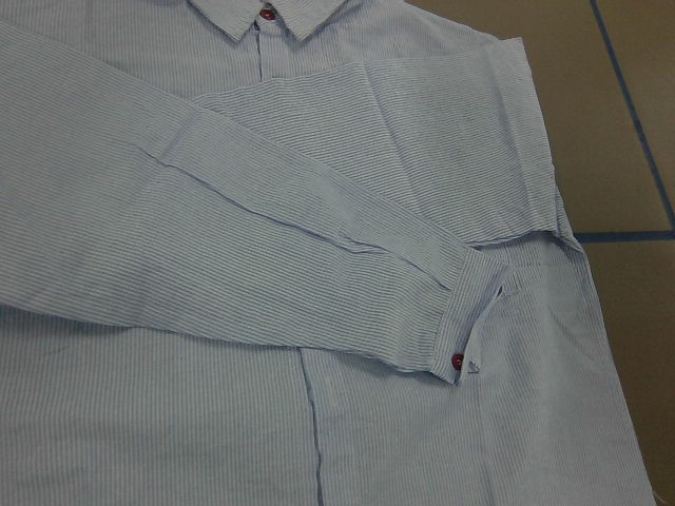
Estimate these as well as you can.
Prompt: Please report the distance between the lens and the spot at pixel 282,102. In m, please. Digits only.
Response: 0.405

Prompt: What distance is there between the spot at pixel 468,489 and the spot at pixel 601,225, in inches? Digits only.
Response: 11.4

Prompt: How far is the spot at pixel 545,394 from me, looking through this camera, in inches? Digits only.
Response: 15.5

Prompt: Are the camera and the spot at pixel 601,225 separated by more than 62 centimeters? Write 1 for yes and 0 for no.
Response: 0

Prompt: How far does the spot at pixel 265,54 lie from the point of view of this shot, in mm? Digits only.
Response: 417

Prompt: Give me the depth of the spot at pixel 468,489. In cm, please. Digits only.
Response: 35.2

